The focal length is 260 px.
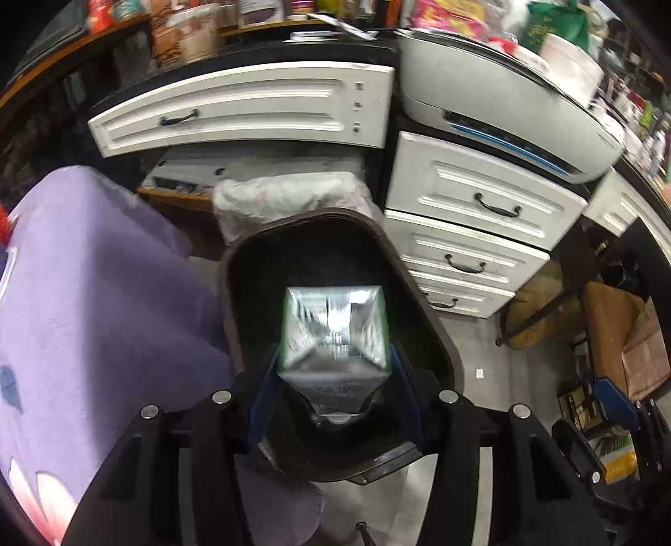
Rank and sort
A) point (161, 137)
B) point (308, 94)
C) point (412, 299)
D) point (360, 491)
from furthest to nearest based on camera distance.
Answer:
point (360, 491) → point (161, 137) → point (308, 94) → point (412, 299)

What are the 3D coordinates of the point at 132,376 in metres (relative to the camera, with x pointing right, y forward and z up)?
(-0.094, 0.086, -0.043)

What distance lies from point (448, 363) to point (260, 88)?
18.34 inches

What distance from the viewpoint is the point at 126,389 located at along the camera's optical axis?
0.253ft

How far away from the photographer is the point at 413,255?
1.900 ft

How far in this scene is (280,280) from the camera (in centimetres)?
40.4

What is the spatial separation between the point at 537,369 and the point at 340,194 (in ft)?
3.073

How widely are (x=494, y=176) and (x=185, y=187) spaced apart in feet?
2.419

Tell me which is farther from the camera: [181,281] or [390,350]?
[181,281]

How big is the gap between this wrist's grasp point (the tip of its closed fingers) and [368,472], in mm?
139

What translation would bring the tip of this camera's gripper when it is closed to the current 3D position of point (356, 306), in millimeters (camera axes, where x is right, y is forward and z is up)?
(8, -25, 25)

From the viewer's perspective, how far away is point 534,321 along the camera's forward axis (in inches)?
23.11

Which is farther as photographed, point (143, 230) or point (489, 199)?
point (489, 199)

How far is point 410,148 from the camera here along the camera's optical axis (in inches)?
14.61

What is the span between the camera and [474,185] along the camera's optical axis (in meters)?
0.395

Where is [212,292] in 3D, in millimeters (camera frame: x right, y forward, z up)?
(-136, 259, -10)

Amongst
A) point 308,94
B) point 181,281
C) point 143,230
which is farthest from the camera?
point 308,94

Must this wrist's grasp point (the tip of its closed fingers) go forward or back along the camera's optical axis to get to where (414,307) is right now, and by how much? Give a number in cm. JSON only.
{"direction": "forward", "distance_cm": 14.3}

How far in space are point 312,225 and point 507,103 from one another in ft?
1.085

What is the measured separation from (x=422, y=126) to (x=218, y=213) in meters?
0.473

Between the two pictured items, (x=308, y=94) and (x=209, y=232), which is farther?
(x=209, y=232)

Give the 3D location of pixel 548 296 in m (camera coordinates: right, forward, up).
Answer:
(0.690, 0.626, -0.046)

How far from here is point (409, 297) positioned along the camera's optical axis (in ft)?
0.915

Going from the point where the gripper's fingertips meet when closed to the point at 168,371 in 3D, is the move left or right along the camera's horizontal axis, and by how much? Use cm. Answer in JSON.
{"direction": "left", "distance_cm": 9.9}

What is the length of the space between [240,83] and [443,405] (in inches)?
18.67

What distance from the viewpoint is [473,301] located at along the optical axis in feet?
2.241

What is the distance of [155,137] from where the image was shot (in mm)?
403
